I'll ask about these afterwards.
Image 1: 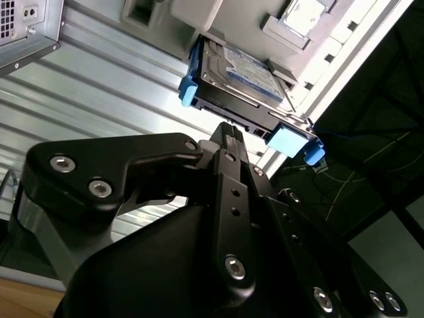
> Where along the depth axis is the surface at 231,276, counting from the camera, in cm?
6.2cm from the camera.
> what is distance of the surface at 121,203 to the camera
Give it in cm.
It's roughly 7.3cm from the lens.
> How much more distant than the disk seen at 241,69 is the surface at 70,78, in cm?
Just about 9.5cm.
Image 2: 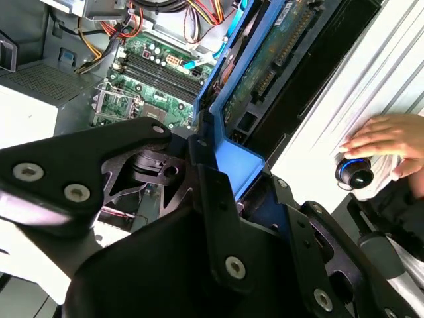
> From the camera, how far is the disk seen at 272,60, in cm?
It's roughly 12.4cm from the lens.
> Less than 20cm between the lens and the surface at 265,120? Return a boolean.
True
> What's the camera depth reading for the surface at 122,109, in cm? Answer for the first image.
35.8cm, roughly.
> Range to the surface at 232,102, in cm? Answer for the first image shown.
Close to 18.5cm.
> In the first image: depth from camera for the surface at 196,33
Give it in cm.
Maybe 26.1cm.
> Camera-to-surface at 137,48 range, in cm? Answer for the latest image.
40.0cm from the camera.
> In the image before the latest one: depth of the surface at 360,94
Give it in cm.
The camera is 119.6cm from the surface at 360,94.
